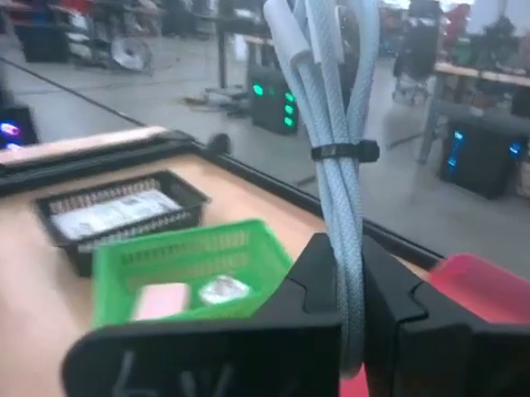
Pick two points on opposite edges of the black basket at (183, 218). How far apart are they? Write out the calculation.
Real size ~ 15.9 cm
Edge pixels: (54, 241), (182, 181)
Size in the image = sqrt((182 - 54)**2 + (241 - 181)**2) = 141 px
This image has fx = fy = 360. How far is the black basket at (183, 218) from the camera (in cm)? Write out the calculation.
Distance from the camera = focal length * real size / size in the image = 360 * 15.9 / 141 = 40.6 cm
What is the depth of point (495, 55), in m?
2.86
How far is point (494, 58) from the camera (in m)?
2.87
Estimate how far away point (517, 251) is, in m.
1.99
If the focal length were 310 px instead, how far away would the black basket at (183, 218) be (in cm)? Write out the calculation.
Distance from the camera = focal length * real size / size in the image = 310 * 15.9 / 141 = 35.0 cm
